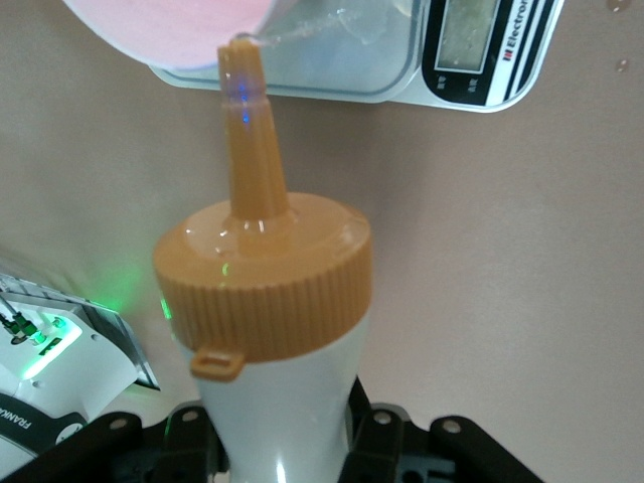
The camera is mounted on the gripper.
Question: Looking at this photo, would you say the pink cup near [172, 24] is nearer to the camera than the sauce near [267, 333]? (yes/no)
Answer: no

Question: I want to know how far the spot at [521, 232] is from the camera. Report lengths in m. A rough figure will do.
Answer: The distance between the lens and the spot at [521, 232] is 0.25m.

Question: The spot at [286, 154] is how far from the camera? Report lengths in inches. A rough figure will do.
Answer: In this image, the depth of the spot at [286, 154] is roughly 10in.

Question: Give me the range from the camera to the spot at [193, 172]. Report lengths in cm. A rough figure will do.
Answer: The distance from the camera to the spot at [193, 172] is 30cm.

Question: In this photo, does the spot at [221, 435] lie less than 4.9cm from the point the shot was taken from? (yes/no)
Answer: no

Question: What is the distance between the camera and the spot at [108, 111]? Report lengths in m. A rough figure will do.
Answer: Looking through the camera, the spot at [108, 111] is about 0.29m away.

